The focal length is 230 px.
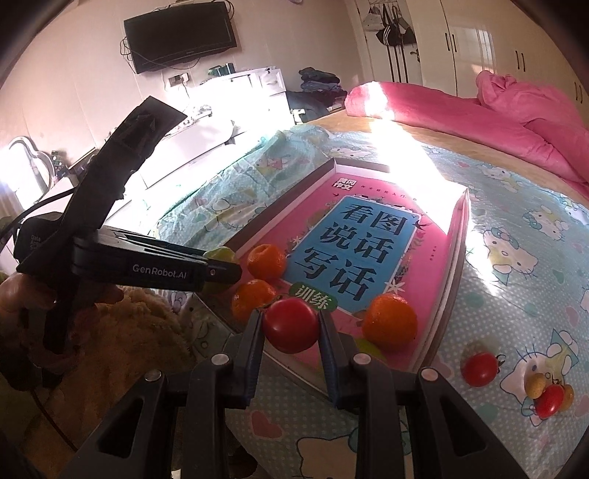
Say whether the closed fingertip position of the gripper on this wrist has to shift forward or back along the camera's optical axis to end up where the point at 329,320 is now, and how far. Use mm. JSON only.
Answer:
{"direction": "back", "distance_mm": 25}

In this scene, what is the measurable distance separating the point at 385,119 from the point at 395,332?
77.1cm

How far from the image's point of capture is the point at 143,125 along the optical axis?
0.086 meters

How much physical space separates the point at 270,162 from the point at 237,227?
0.211 meters

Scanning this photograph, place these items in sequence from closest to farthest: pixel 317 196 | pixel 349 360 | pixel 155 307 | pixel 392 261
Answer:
pixel 349 360 → pixel 155 307 → pixel 392 261 → pixel 317 196

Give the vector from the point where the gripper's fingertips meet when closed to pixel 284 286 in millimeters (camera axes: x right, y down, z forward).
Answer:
(-9, -8, 93)

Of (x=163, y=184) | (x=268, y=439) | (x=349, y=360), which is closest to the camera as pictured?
(x=349, y=360)

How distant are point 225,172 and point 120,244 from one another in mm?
451

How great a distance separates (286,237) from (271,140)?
362 millimetres

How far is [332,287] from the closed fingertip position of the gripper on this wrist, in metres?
0.087

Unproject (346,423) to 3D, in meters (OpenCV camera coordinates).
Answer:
(0.040, 0.121, 0.129)

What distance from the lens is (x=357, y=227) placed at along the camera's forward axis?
0.259 m

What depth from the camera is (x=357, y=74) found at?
2273 mm

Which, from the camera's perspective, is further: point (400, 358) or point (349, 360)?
point (400, 358)

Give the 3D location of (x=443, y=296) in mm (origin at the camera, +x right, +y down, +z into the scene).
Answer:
(136, 35, 169)

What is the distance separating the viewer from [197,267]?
125 mm

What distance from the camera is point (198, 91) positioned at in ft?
3.343

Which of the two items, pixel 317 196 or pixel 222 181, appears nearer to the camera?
pixel 317 196

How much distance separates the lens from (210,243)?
300mm

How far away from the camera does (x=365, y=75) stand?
93.17 inches

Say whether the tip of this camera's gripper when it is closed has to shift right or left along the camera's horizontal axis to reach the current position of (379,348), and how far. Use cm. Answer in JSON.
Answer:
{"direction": "right", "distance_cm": 5.9}

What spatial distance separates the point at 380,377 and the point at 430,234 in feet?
0.712

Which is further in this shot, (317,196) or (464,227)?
(317,196)

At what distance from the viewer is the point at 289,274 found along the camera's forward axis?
0.761 ft

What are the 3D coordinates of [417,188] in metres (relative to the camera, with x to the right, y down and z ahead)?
(0.184, -0.101, 0.284)

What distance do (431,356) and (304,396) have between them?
98 mm

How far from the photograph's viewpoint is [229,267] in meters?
0.182
